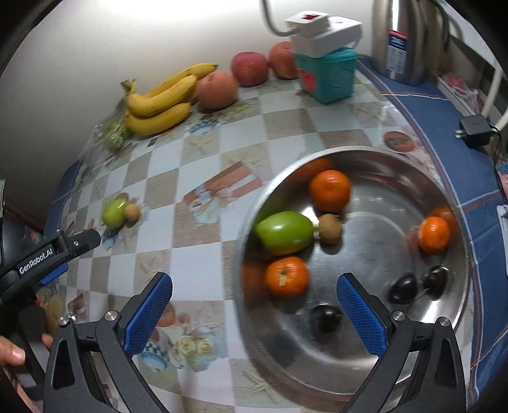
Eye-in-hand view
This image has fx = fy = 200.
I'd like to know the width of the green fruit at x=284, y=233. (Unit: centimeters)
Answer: approx. 4.5 centimetres
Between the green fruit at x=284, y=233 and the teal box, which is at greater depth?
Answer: the teal box
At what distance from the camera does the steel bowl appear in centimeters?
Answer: approx. 17.1 centimetres
